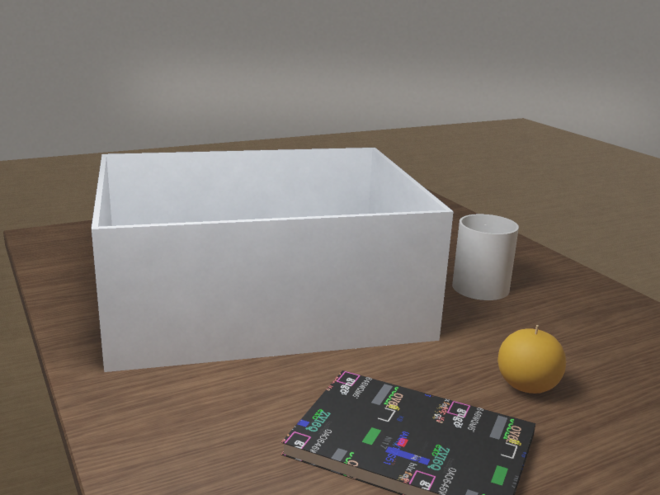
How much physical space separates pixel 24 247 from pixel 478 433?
2.526 feet

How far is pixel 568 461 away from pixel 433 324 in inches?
9.79

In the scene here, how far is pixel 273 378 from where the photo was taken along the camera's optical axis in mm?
805

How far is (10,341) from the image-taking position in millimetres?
2668

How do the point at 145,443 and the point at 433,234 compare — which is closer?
the point at 145,443

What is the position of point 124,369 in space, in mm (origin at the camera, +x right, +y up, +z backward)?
(-229, -136, -808)

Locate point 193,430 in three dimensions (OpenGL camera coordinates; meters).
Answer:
(-0.135, -0.180, -0.712)

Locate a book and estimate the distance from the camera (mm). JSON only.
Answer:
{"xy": [410, 440], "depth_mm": 686}

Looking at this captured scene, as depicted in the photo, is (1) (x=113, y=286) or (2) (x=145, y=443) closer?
(2) (x=145, y=443)

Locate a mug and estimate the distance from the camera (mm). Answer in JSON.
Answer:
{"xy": [484, 256], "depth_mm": 990}

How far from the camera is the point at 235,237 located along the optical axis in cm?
78.2

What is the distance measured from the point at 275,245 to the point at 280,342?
0.123 metres

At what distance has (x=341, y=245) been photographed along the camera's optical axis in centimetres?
81.8

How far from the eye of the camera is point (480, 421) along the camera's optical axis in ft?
2.358

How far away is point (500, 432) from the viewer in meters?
0.703

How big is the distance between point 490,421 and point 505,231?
38.8 centimetres

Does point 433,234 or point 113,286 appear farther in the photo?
point 433,234

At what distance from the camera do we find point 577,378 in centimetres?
83.1

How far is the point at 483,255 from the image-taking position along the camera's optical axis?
3.247ft
